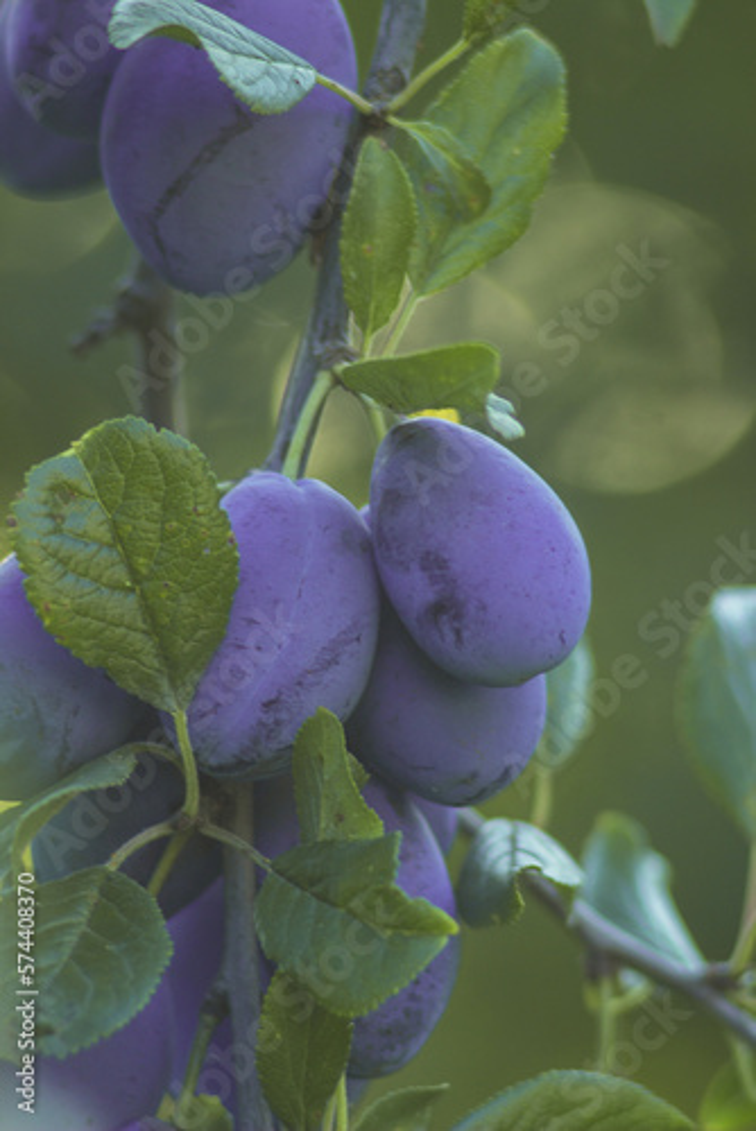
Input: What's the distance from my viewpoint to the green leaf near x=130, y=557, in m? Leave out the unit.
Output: 0.275
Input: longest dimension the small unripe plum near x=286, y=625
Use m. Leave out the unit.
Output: 0.044
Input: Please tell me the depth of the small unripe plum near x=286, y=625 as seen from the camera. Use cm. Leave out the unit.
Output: 28.5
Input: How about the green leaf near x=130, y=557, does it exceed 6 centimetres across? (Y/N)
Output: N
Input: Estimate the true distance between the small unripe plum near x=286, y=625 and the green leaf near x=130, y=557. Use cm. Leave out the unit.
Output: 2.5
